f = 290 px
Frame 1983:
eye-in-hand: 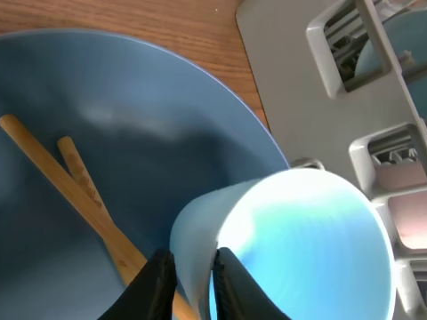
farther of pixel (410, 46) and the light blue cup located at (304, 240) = pixel (410, 46)
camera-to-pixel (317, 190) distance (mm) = 125
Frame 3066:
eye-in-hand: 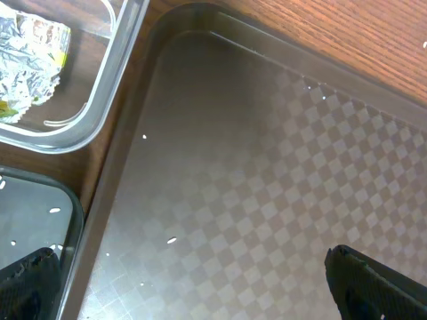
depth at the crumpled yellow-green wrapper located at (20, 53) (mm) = 158
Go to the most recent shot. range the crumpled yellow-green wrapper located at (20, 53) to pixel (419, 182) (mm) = 356
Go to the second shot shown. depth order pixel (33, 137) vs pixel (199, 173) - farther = pixel (199, 173)
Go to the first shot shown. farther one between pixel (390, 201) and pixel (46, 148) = pixel (390, 201)
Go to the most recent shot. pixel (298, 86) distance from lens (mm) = 250
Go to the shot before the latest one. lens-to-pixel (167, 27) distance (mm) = 224
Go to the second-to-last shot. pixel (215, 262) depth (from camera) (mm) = 83
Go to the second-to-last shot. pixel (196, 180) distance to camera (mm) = 184
